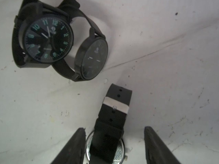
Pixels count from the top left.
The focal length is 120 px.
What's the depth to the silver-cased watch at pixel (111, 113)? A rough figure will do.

Roughly 0.09 m.

